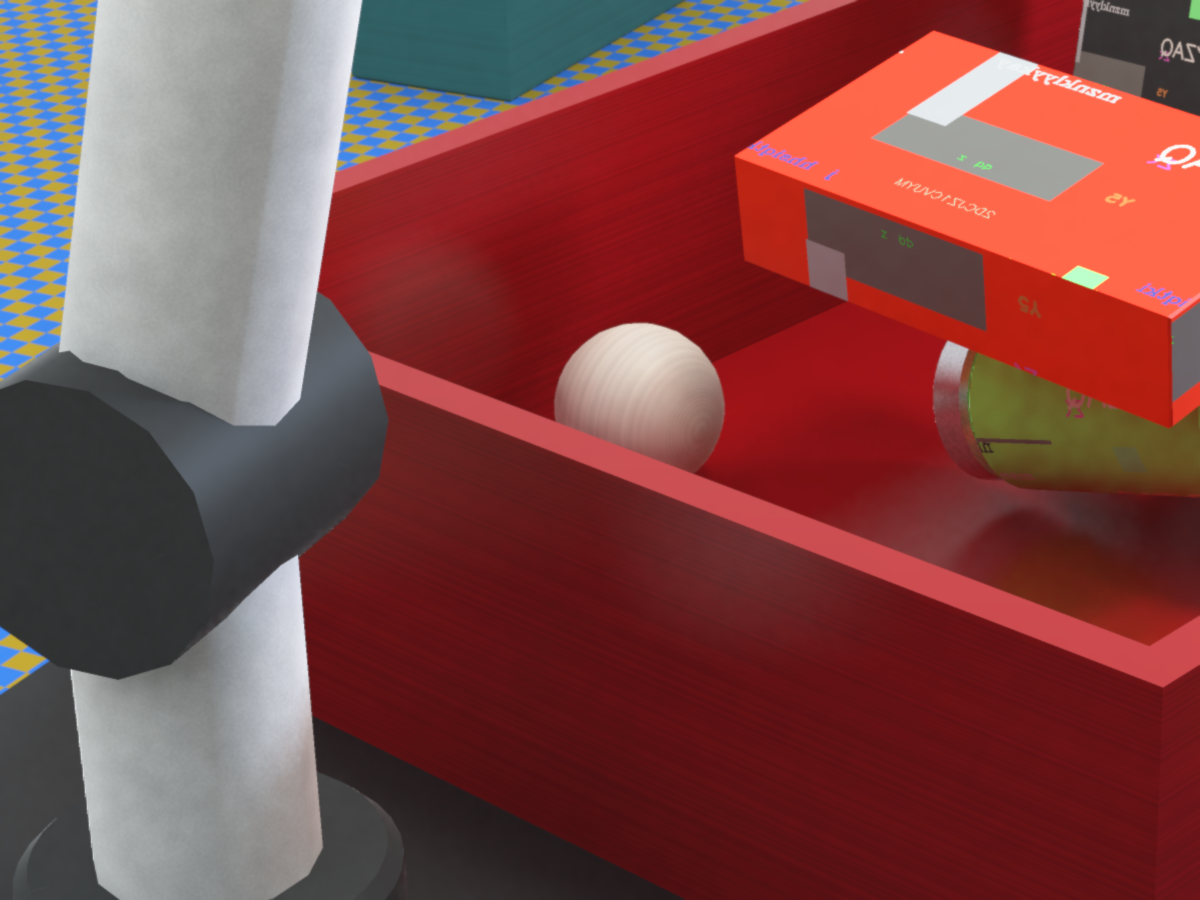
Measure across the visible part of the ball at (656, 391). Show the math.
True size ≈ 5.4 cm
Opposite edges: (570, 359), (723, 417)
Size in the image = sqrt((723 - 570)^2 + (417 - 359)^2) = 164 px
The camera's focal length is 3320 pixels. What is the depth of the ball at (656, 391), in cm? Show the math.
Distance from the camera = focal length * true size / size in the image = 3320 * 5.4 / 164 = 109.3 cm
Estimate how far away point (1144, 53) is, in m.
1.210
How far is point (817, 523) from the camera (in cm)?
82.7
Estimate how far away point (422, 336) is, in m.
1.100
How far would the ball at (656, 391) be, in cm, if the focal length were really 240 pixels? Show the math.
Distance from the camera = focal length * true size / size in the image = 240 * 5.4 / 164 = 7.9 cm
